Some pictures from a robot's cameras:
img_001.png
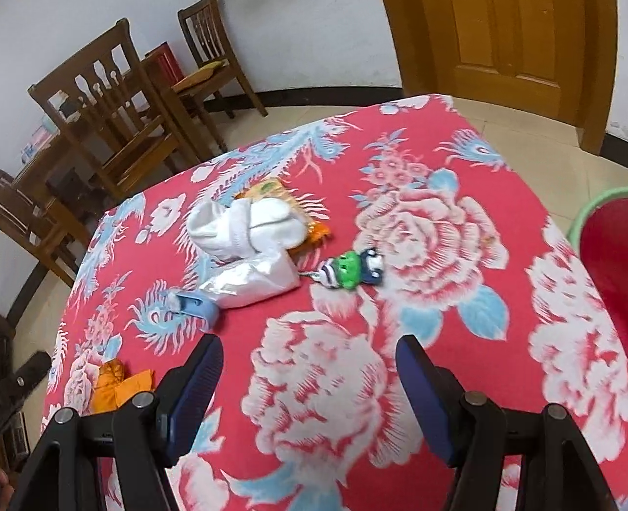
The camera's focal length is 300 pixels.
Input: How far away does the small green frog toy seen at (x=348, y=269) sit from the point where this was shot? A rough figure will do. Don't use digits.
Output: Twenty centimetres.
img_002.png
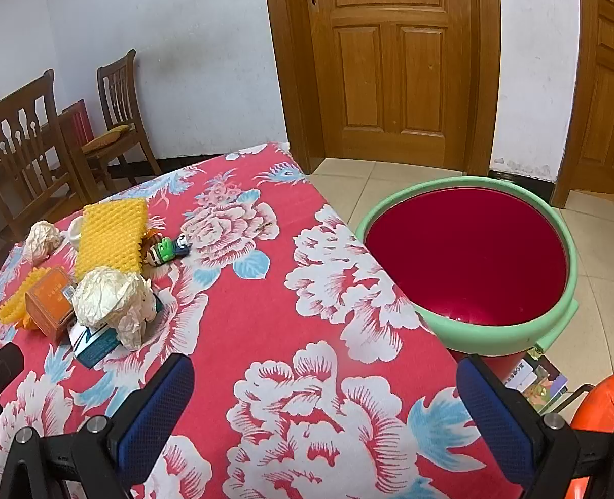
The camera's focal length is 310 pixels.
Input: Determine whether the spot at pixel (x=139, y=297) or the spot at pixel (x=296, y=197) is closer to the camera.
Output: The spot at pixel (x=139, y=297).
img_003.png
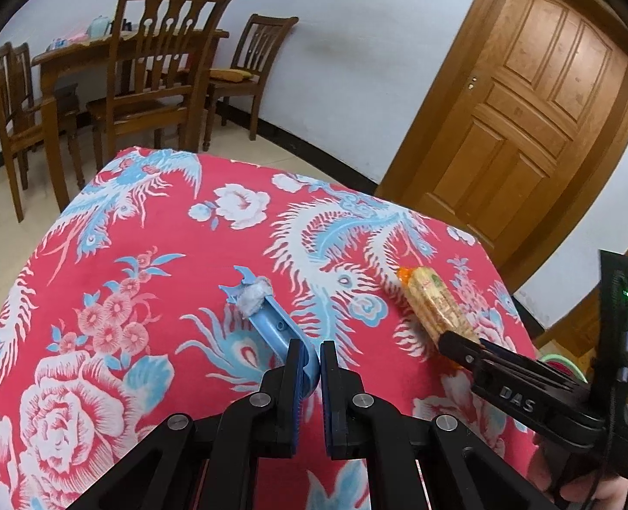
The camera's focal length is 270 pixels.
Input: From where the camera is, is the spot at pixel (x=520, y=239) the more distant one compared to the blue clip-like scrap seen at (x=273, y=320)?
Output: Yep.
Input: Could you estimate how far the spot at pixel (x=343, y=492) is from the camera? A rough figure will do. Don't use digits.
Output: Eleven centimetres.
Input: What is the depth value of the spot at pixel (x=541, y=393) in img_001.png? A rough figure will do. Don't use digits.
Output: Twelve centimetres.
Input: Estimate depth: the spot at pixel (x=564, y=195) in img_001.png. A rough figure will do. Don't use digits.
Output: Seventy-eight centimetres.
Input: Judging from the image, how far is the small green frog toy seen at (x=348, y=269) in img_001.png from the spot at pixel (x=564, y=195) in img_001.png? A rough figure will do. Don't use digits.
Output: One hundred eight centimetres.
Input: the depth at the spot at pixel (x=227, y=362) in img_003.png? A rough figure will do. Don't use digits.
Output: Fifteen centimetres.
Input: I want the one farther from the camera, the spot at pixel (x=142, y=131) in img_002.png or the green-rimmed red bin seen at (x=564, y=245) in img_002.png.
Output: The spot at pixel (x=142, y=131) in img_002.png.
